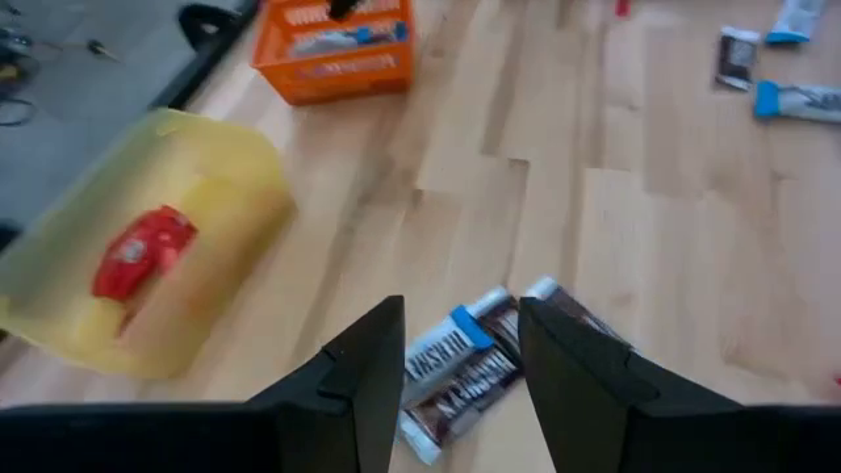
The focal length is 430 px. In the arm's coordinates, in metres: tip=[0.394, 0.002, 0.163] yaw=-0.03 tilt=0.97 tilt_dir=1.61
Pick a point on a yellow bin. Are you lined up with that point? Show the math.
Yellow bin: at (191, 163)
Where the gripper would land, going straight down: (473, 440)
Offset right in the image ~ -0.232 m
Offset up in the image ~ 0.225 m
Image right, in the arm's axes = (cos(yaw), sin(yaw)) = (cos(-0.03), sin(-0.03)) = (1.000, -0.030)
Image up, in the arm's axes = (-sin(yaw), cos(yaw)) = (0.030, 1.000)
Move = offset right * image right + offset up * image up = -0.232 * (1.000, -0.030) + 0.225 * (0.030, 1.000) = (-0.225, 0.232) m
Goal = tip + move = (0.394, 0.002) + (-0.225, 0.232) = (0.169, 0.234) m
Length of the move = sqrt((-0.225)**2 + 0.232**2) = 0.323 m
Lined up (within 0.02 m)? 0.323 >= 0.02, so no
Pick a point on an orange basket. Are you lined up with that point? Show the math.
Orange basket: at (369, 70)
Where the gripper would land, going straight down: (473, 440)
Offset right in the image ~ -0.072 m
Offset up in the image ~ 0.306 m
Image right, in the arm's axes = (cos(yaw), sin(yaw)) = (cos(-0.03), sin(-0.03)) = (1.000, -0.030)
Image up, in the arm's axes = (-sin(yaw), cos(yaw)) = (0.030, 1.000)
Move = offset right * image right + offset up * image up = -0.072 * (1.000, -0.030) + 0.306 * (0.030, 1.000) = (-0.063, 0.308) m
Goal = tip + move = (0.394, 0.002) + (-0.063, 0.308) = (0.331, 0.310) m
Length of the move = sqrt((-0.063)**2 + 0.308**2) = 0.314 m
Lined up (within 0.02 m)? 0.314 >= 0.02, so no
